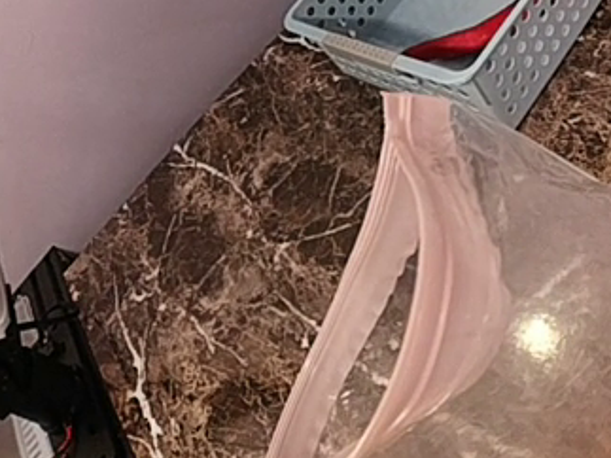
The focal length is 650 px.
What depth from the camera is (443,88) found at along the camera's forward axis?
0.399 metres

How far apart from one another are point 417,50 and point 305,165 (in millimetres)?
134

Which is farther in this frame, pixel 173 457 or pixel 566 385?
pixel 173 457

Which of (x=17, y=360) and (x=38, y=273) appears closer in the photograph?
(x=17, y=360)

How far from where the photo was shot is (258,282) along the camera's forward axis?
0.510m

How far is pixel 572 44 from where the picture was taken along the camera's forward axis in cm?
43.7

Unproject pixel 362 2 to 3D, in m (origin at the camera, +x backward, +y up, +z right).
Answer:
(-0.552, 0.201, 0.050)

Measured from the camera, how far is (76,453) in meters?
0.522

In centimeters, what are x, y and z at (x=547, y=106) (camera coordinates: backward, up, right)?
(-42.8, 8.4, 17.1)

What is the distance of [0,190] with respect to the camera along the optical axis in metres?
0.649

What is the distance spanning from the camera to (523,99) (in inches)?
16.47

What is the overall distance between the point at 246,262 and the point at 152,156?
256 millimetres

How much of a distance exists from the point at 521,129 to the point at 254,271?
23.4 cm

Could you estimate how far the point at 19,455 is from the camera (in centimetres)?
57.7

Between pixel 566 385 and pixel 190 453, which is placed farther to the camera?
pixel 190 453

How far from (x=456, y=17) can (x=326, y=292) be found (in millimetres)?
256

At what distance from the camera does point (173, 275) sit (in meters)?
0.573

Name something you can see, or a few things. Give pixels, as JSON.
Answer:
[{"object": "pink zipper", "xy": [430, 262]}, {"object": "long red chili", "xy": [468, 38]}]
